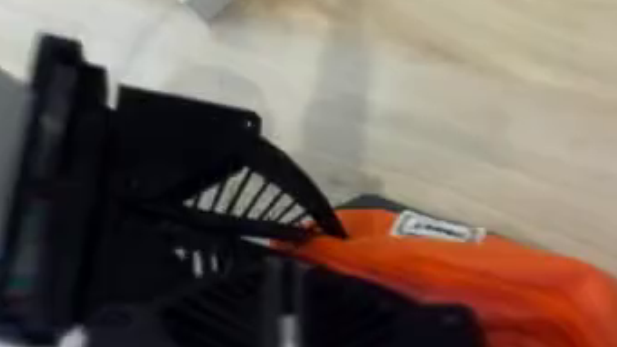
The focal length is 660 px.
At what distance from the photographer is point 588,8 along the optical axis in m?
0.339

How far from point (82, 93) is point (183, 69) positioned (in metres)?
0.208

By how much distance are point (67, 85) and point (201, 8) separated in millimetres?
213

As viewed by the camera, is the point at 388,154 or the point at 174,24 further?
the point at 174,24

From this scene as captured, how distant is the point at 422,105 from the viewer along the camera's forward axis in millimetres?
357

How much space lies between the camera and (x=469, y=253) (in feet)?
0.792

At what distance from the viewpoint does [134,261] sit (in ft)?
0.707

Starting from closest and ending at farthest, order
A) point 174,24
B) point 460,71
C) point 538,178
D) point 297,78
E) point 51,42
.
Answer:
point 51,42
point 538,178
point 460,71
point 297,78
point 174,24

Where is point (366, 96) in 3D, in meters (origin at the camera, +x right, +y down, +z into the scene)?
(0.032, -0.042, 0.370)

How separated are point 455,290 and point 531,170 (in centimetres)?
11.4

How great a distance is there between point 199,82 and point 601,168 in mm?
233

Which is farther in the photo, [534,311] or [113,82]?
[113,82]

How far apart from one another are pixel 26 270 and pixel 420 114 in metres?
0.225

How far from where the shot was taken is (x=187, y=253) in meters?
0.228

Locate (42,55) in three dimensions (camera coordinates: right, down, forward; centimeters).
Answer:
(-8.7, -3.9, 21.7)

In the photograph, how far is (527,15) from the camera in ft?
1.147

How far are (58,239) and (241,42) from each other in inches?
9.33

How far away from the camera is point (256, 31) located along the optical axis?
0.409m

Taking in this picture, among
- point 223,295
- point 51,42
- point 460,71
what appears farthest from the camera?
point 460,71

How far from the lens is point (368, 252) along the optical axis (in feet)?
0.806

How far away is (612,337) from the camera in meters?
0.216

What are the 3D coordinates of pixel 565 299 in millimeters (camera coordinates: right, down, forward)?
(87, 43, 226)

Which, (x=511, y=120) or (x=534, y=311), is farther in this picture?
(x=511, y=120)
